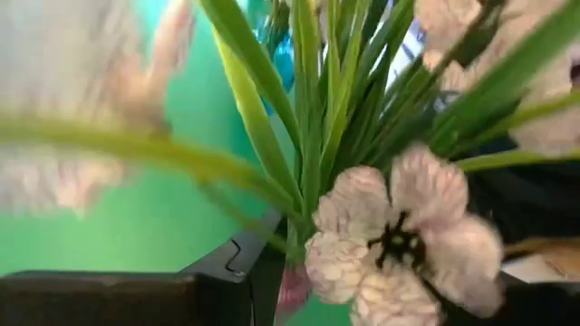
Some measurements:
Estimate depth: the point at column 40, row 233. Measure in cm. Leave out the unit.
26.4
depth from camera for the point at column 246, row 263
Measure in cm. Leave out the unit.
6.2
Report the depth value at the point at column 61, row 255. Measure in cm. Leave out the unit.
26.0
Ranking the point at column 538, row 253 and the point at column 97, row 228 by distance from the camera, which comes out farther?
point at column 538, row 253
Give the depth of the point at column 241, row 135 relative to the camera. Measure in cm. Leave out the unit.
40.2
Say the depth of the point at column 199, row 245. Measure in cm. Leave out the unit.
30.6
